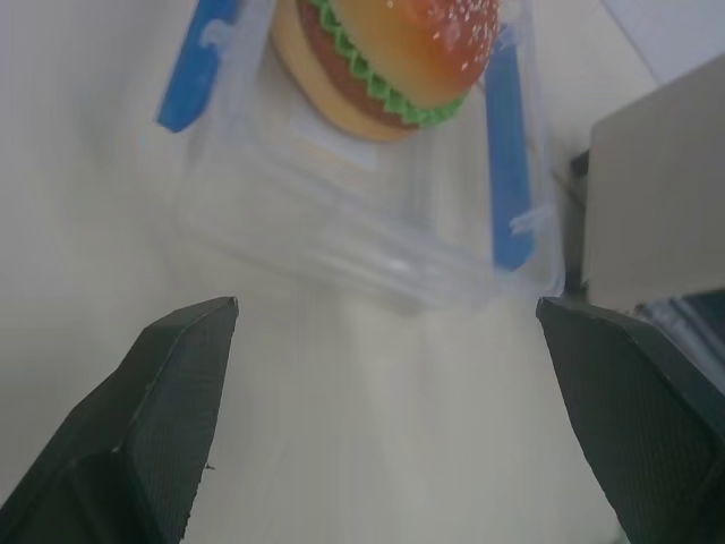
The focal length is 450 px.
Q1. Depth reading at the surface at (303,70)? Answer in centimetres.
A1. 18.0

Q2. depth check: the surface at (186,347) beyond the surface at (554,321)? Yes or no?
A2. no

Q3. What is the depth value of the surface at (386,39)? Answer in centimetres.
A3. 16.8

Q4. Please tell me the depth of the surface at (409,368) as seen from the camera. Answer in centimetres.
A4. 17.8

Q5. Give an estimate of the distance between the surface at (426,366) and the surface at (409,368). Answer in centimetres.
A5. 0.9

